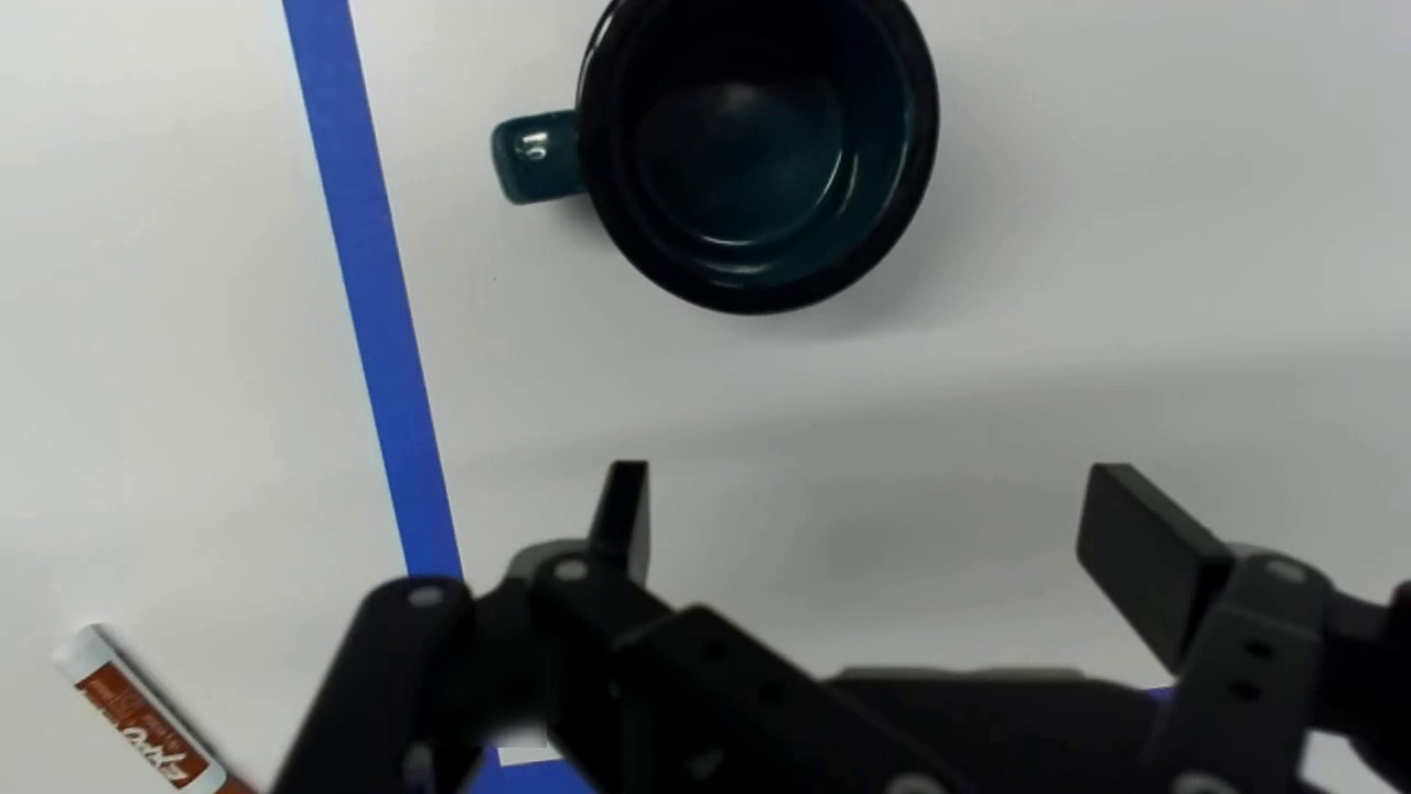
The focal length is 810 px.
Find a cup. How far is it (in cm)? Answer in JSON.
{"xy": [742, 145], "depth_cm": 26.8}
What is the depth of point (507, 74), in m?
0.300
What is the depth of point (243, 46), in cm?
29.4
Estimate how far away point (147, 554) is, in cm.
35.0
